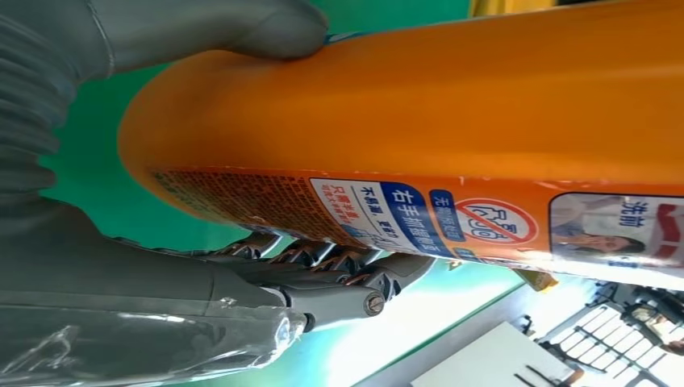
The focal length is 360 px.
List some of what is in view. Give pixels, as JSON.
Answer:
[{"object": "printed back label", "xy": [419, 213]}]

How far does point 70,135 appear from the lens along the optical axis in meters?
0.181

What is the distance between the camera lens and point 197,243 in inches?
9.93

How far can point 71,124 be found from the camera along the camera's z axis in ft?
0.588
